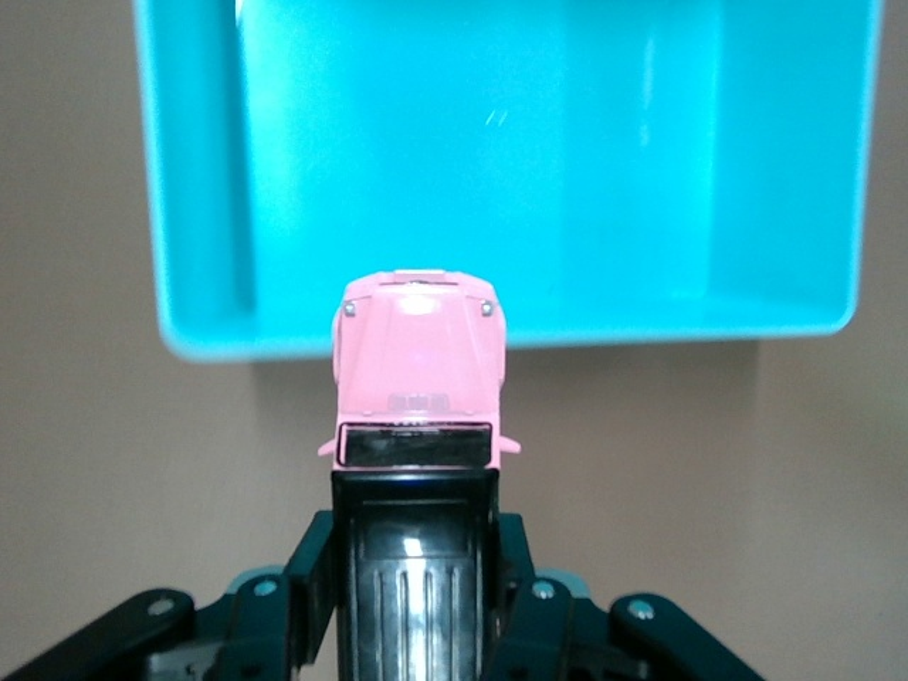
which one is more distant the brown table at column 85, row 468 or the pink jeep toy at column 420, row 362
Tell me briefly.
Probably the brown table.
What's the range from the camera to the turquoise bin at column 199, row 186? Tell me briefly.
Somewhere near 23.9 centimeters.
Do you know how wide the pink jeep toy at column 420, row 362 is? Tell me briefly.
About 5.1 centimeters.
